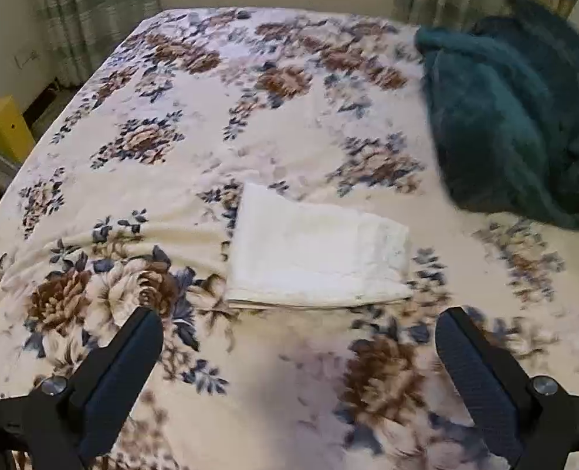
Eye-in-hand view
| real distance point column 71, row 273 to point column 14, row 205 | 34.7 cm. |
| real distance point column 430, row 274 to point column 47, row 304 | 72.0 cm. |
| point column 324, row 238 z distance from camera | 64.1 cm. |
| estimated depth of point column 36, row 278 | 58.9 cm. |
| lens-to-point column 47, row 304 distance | 56.0 cm. |
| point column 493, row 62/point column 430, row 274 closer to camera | Point column 430, row 274. |
